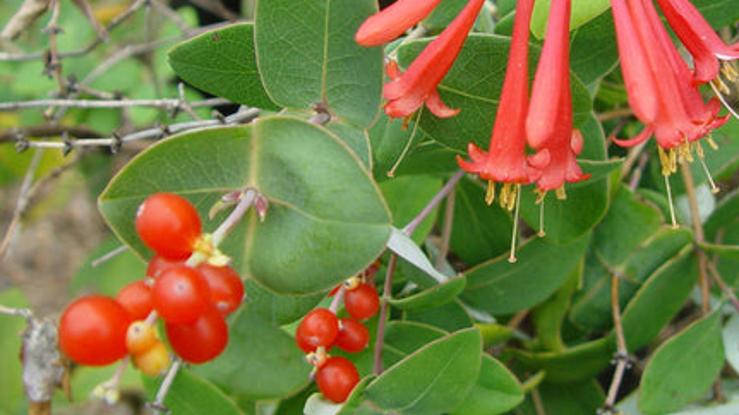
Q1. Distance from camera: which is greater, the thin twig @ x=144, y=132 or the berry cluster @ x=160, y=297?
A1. thin twig

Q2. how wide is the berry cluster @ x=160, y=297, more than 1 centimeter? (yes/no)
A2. Yes

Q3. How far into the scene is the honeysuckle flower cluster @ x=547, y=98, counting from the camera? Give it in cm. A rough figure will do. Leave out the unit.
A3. 20

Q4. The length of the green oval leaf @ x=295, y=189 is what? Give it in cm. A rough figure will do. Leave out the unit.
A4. 4

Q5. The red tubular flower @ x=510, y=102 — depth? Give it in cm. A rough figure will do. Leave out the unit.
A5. 22

